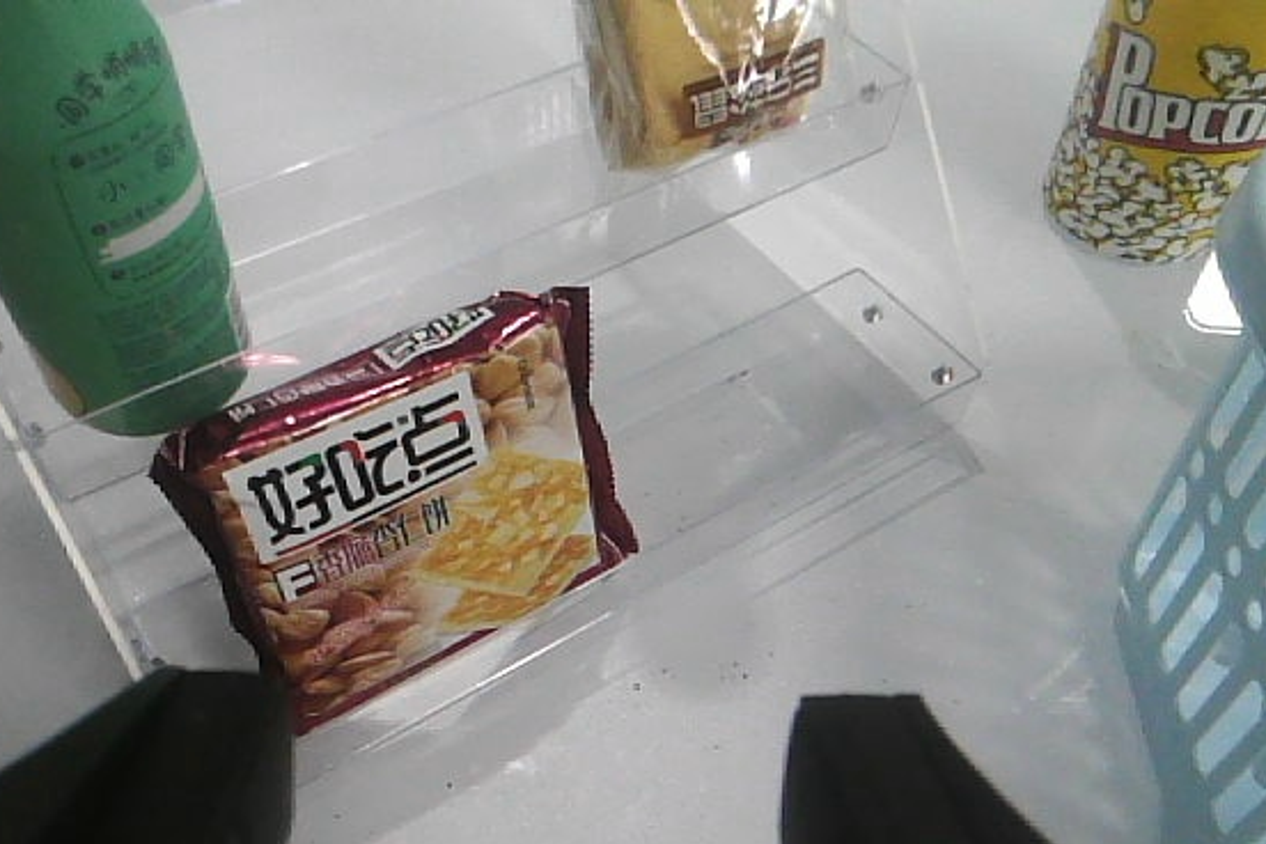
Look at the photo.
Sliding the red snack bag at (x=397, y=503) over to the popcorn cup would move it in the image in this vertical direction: up.
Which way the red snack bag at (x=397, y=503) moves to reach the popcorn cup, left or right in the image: right.
